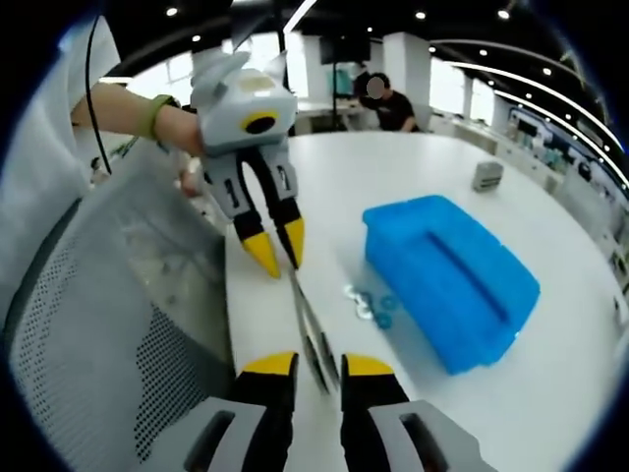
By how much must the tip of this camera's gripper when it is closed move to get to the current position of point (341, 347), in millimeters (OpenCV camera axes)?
(15, 15, 27)

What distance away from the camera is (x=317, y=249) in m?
0.236

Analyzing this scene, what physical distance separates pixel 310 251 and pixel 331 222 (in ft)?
0.198

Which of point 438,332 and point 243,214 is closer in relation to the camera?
point 438,332

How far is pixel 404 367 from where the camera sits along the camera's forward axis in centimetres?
13.5

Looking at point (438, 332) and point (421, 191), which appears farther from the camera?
point (421, 191)

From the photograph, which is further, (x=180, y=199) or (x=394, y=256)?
(x=180, y=199)

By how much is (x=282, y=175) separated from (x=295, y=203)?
0.030 meters

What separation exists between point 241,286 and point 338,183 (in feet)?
0.831

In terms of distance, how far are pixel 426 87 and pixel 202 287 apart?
172.88 inches

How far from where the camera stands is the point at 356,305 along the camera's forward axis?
0.181 metres

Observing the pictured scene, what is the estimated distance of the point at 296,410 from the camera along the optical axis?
116mm

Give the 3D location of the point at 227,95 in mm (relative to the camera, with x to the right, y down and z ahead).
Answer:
(-51, -88, 85)

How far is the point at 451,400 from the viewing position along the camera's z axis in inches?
4.17

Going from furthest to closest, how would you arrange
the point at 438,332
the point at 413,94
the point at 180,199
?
the point at 413,94 > the point at 180,199 > the point at 438,332

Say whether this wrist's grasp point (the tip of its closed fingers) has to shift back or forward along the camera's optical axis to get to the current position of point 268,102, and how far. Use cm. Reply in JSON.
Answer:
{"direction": "back", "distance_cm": 2.9}

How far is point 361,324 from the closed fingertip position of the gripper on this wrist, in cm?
5.2

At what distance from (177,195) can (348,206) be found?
0.768ft

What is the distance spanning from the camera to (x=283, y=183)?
190 millimetres

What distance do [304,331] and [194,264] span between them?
5.58 inches

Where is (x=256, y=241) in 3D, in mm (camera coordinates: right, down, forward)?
(-54, -9, 180)

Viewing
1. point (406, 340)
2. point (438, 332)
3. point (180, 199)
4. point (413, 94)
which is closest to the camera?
point (438, 332)

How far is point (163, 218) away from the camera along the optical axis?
0.179 m

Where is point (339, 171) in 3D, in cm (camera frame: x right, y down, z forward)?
(4.5, -16.2, 40.0)

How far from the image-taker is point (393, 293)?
18.6cm

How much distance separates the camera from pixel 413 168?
0.426 metres

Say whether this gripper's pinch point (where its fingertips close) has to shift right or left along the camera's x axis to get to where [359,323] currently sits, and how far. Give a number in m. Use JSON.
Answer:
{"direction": "right", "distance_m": 0.032}
